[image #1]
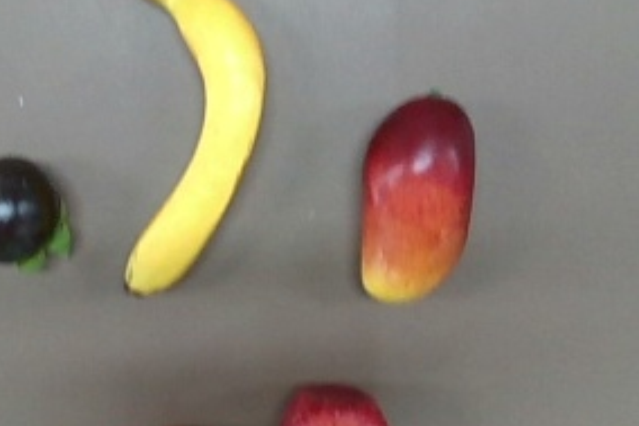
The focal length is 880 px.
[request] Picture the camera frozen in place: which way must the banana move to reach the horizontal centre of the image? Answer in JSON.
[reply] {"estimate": "right"}
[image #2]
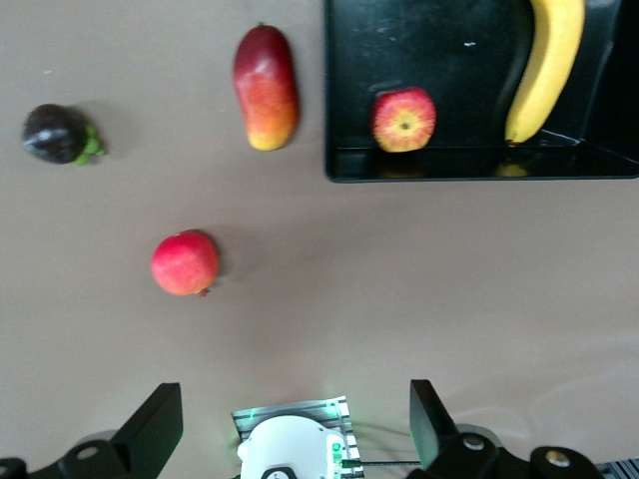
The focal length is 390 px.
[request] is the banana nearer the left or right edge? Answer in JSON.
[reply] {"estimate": "right"}
